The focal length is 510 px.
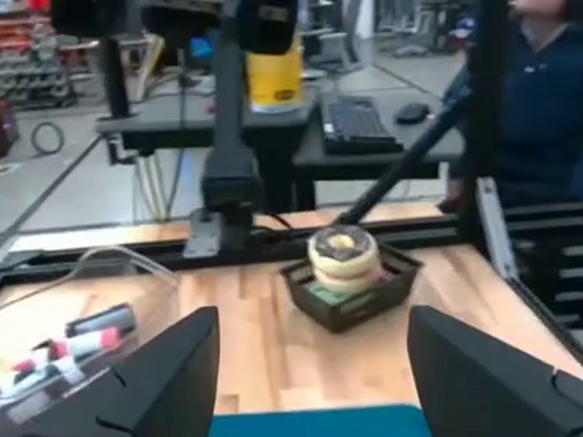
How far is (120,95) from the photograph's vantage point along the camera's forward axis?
43.50 inches

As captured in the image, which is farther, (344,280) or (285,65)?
(285,65)

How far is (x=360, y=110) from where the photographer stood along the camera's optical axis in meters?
1.228

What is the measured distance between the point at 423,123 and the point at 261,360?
32.09 inches

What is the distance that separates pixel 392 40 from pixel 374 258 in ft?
14.973

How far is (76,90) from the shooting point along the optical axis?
5408mm

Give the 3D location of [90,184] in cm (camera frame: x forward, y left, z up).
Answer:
(369.9, 148.8, 24.8)

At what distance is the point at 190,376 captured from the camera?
78 mm

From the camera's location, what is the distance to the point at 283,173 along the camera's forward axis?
1059 mm

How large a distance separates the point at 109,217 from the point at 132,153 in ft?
6.946

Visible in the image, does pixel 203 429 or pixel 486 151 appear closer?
pixel 203 429

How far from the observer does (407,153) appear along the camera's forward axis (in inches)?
29.13

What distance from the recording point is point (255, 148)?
3.407ft

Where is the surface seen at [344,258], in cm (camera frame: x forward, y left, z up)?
(60.5, -6.2, -4.8)

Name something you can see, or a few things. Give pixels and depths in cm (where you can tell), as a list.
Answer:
- person (564, 57)
- bin (304, 431): 41.3 cm

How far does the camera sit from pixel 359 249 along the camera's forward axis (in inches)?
24.20

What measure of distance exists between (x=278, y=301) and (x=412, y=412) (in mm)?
302

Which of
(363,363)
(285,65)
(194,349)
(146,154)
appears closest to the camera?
(194,349)
